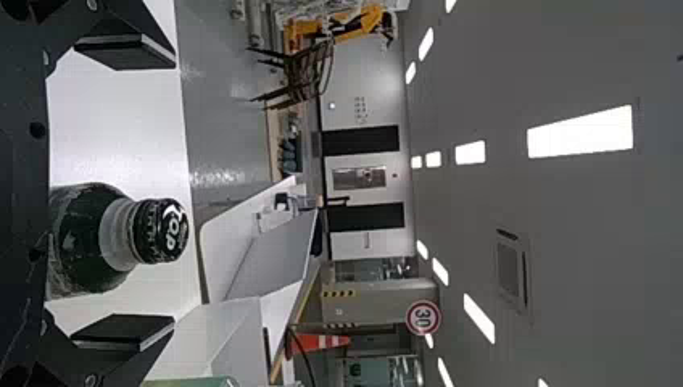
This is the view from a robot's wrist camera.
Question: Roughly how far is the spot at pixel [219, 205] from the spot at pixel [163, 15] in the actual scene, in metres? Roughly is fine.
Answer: Somewhere around 2.23 metres.

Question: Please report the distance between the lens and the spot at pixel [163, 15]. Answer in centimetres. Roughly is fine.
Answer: About 50 centimetres.

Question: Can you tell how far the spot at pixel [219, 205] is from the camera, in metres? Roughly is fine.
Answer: 2.60 metres, roughly.

